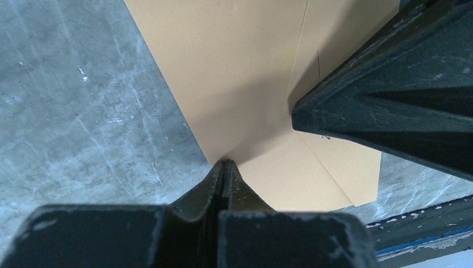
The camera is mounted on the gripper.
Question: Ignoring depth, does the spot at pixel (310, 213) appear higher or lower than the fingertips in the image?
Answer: Lower.

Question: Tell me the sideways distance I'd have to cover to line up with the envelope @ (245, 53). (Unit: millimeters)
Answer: Right: 10 millimeters.

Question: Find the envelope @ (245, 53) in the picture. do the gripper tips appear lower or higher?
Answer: Lower.

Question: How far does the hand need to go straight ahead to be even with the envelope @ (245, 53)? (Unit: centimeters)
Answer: 1.8 centimeters.

